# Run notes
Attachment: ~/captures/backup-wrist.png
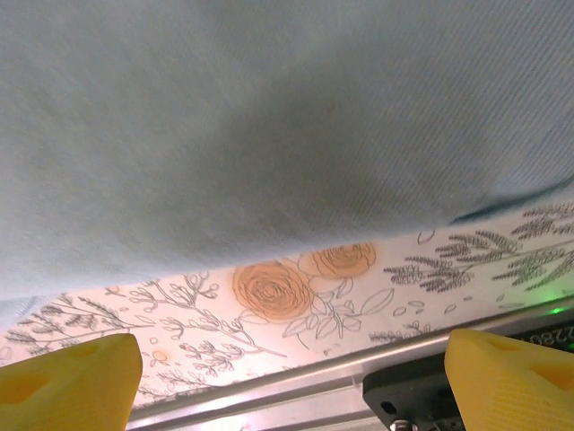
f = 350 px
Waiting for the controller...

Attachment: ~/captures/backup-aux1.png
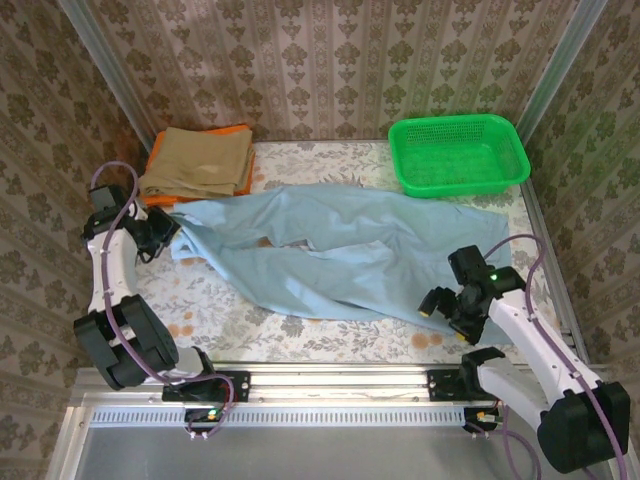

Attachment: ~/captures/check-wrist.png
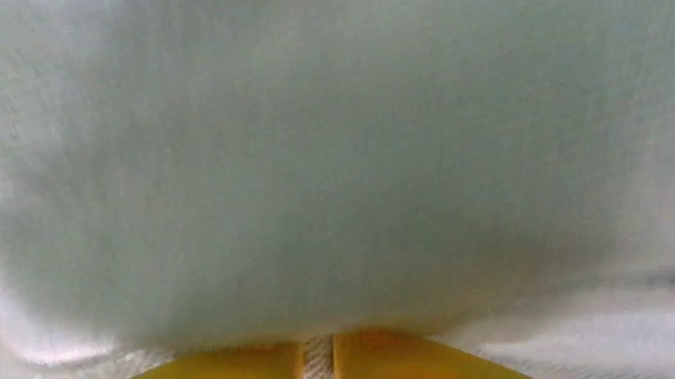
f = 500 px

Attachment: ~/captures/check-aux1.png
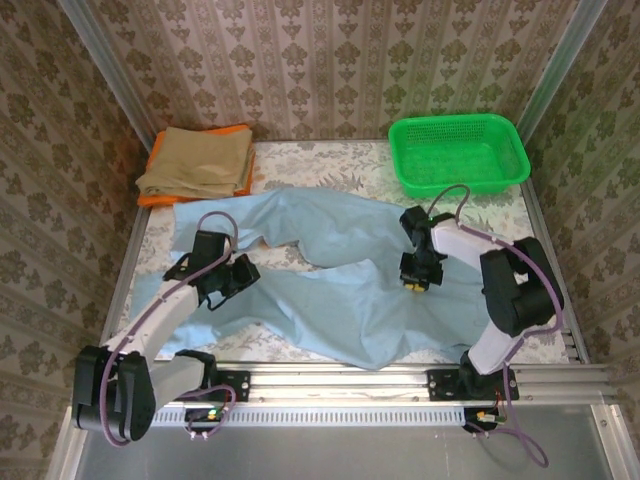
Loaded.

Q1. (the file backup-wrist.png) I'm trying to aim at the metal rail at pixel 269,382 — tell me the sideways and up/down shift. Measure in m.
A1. 0.012 m to the left and 0.101 m down should do it.

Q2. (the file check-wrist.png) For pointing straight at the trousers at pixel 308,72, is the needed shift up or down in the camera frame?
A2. Up from the camera's view.

